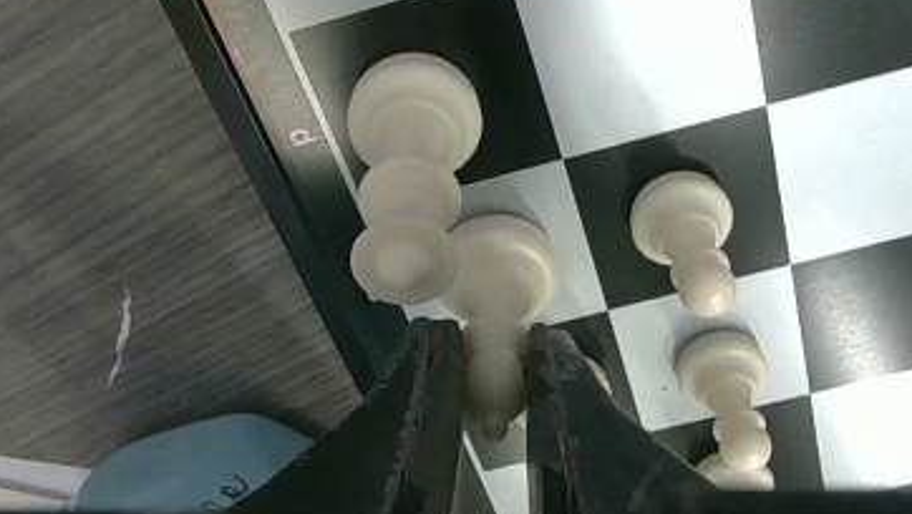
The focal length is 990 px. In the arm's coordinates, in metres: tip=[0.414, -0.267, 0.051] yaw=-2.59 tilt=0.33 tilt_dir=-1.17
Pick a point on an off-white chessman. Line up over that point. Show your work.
Off-white chessman: pixel (505, 283)
Going straight down, the gripper lands at: (491, 302)
Gap right in the picture ≈ 0.002 m
Gap up in the picture ≈ 0.003 m
Picture right, in the arm's axes = (cos(yaw), sin(yaw)) = (cos(-2.59), sin(-2.59)) = (-0.852, -0.524)
Picture up, in the arm's axes = (-sin(yaw), cos(yaw)) = (0.524, -0.852)
Move = gap right * picture right + gap up * picture up = 0.002 * (-0.852, -0.524) + 0.003 * (0.524, -0.852) = (0.000, -0.004) m
Target = tip + move = (0.414, -0.267) + (0.000, -0.004) = (0.414, -0.271) m
Distance to move = sqrt(0.000^2 + (-0.004)^2) = 0.004 m
Lined up before moving (within 0.02 m)? 0.004 < 0.02, so yes
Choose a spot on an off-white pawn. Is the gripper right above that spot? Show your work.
Off-white pawn: pixel (416, 107)
Going straight down, the gripper lands at: (491, 302)
Gap right in the picture ≈ -0.010 m
Gap up in the picture ≈ 0.035 m
Picture right, in the arm's axes = (cos(yaw), sin(yaw)) = (cos(-2.59), sin(-2.59)) = (-0.852, -0.524)
Picture up, in the arm's axes = (-sin(yaw), cos(yaw)) = (0.524, -0.852)
Move = gap right * picture right + gap up * picture up = -0.010 * (-0.852, -0.524) + 0.035 * (0.524, -0.852) = (0.027, -0.025) m
Target = tip + move = (0.414, -0.267) + (0.027, -0.025) = (0.441, -0.292) m
Distance to move = sqrt(0.027^2 + (-0.025)^2) = 0.037 m
Lined up (within 0.02 m)? 0.037 >= 0.02, so no
